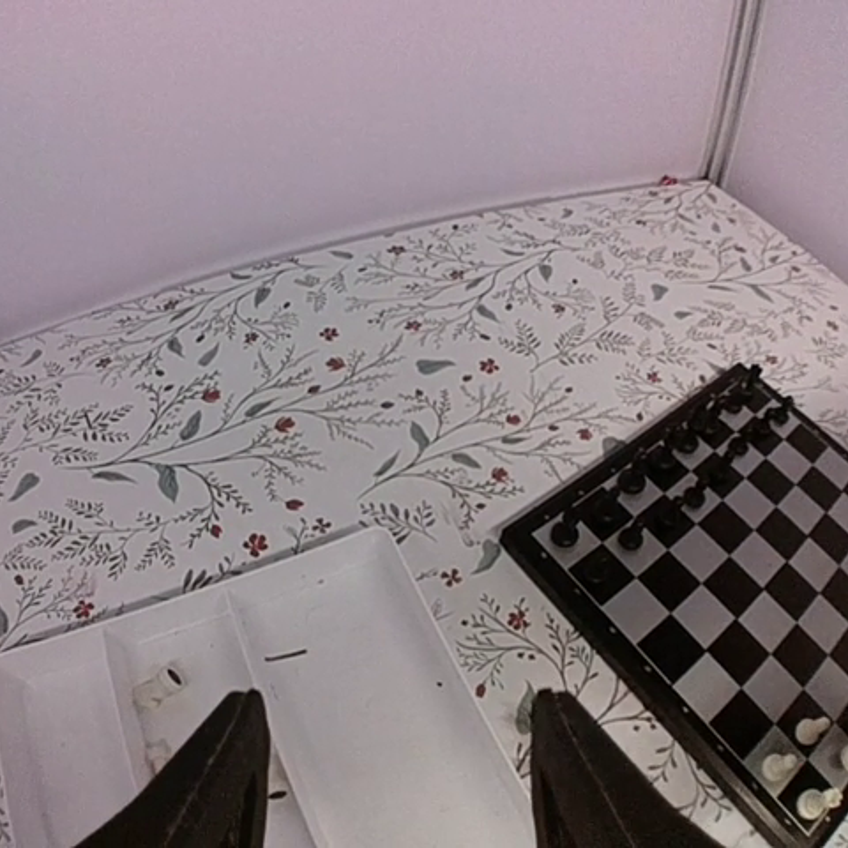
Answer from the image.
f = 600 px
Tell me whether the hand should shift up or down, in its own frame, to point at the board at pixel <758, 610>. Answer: Down
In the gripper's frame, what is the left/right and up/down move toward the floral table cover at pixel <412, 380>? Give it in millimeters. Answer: Right by 10 mm, down by 95 mm
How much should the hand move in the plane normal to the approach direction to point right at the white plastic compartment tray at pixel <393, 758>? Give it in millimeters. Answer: Left by 3 mm, down by 204 mm
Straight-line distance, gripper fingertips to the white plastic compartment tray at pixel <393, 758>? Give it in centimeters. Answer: About 23.7 cm
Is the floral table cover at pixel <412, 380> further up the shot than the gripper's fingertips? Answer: Yes
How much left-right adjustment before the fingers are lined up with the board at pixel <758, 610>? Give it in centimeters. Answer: Right by 22.4 cm
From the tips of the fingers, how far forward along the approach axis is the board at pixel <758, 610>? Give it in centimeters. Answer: About 17.3 cm
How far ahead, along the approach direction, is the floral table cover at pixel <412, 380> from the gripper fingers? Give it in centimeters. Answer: About 38.6 cm
